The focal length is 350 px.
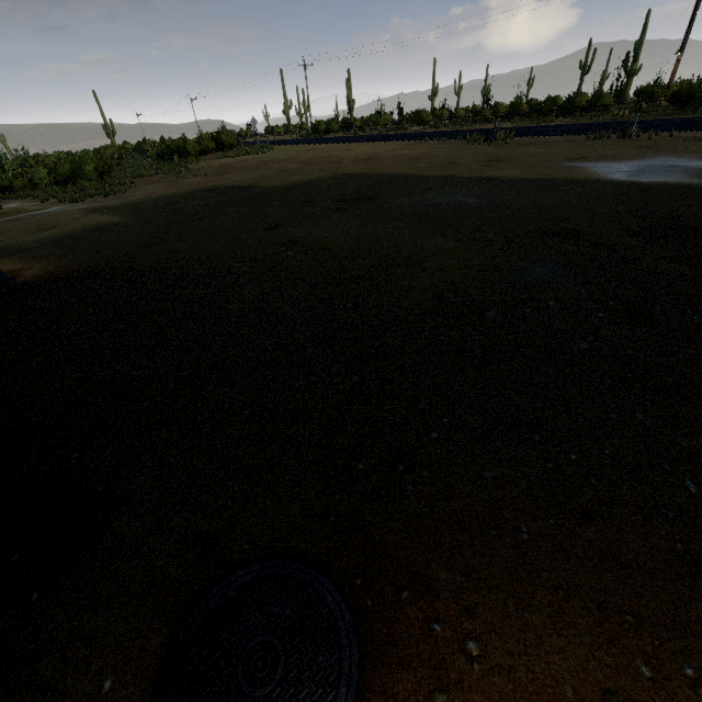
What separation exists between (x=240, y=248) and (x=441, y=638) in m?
6.89

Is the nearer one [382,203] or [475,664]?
[475,664]

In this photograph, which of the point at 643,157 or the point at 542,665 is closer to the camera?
the point at 542,665

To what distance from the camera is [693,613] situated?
1.56 meters

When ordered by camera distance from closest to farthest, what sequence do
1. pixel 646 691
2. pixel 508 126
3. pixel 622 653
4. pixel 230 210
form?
pixel 646 691
pixel 622 653
pixel 230 210
pixel 508 126

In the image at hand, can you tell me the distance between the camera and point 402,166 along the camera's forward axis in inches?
587

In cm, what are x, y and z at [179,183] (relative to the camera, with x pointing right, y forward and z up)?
(-905, 1850, 882)

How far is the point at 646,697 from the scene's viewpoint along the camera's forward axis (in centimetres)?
136

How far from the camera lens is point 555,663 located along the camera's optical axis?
1465 millimetres

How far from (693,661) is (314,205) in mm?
10349

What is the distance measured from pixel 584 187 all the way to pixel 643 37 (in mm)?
51420

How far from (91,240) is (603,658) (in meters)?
11.2

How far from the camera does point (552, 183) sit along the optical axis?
9273mm

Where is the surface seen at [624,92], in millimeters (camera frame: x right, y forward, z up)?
(33429, 42875, 31553)

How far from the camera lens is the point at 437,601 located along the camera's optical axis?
1678mm

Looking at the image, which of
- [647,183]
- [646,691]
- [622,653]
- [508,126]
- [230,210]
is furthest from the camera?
[508,126]

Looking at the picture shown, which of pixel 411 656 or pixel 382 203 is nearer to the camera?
pixel 411 656

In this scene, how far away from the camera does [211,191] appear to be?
14594 mm

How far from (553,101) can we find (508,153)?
54.5 m

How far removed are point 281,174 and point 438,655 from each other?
1865cm

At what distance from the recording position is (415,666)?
1.50 meters

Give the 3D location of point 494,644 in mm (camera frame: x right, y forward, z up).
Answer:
(625, 1533, -1282)

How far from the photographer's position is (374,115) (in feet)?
172
